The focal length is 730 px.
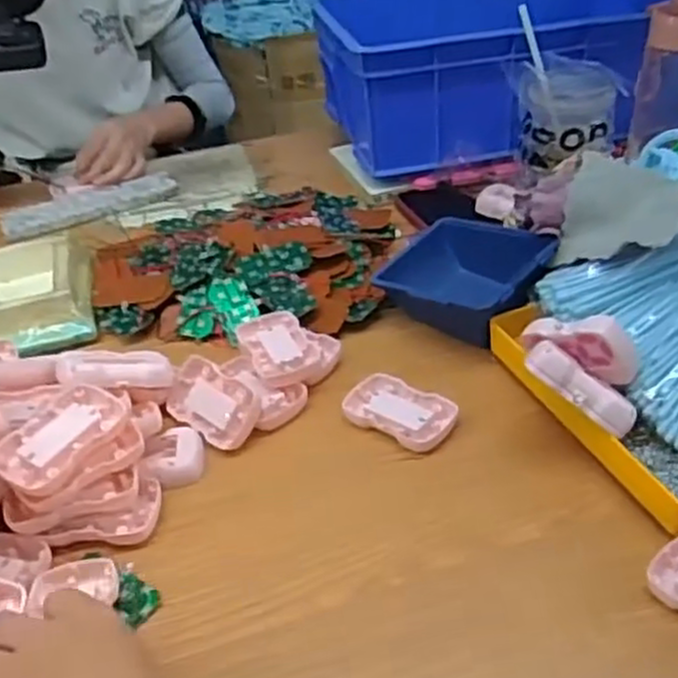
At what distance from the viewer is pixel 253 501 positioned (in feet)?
1.784

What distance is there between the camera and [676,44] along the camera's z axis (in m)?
0.727

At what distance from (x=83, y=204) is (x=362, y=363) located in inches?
19.24

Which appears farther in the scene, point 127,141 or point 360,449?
point 127,141

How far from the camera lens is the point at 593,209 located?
24.37 inches

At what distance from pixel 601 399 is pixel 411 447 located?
5.83 inches

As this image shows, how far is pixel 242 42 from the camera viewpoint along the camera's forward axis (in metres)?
2.105

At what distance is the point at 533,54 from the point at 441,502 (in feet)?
1.673

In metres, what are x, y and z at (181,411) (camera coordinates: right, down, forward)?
(-0.130, 0.062, 0.617)

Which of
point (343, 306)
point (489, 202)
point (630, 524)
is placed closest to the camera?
point (630, 524)

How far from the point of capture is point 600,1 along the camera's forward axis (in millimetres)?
1076

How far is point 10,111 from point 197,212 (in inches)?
14.76

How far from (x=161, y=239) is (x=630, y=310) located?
0.495m

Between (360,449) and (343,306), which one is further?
(343,306)

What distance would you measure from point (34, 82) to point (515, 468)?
883 mm

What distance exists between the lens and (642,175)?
59.5 cm

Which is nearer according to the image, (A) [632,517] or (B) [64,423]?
(A) [632,517]

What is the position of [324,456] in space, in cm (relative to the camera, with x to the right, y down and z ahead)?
(-1.1, 9.3, 56.9)

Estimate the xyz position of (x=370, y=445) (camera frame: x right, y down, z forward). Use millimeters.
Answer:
(25, 85, 568)

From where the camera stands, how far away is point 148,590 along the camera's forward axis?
0.477 m

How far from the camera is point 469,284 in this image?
2.401 feet

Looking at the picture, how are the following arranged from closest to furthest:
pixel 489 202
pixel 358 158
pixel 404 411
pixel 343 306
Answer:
1. pixel 404 411
2. pixel 343 306
3. pixel 489 202
4. pixel 358 158

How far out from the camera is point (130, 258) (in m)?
0.799
